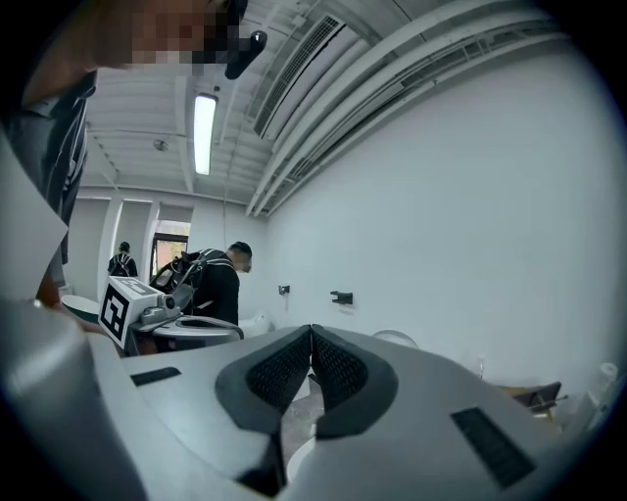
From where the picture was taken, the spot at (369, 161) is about 106 cm away.
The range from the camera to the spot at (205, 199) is 241 cm.
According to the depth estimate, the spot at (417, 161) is 74 cm from the camera.
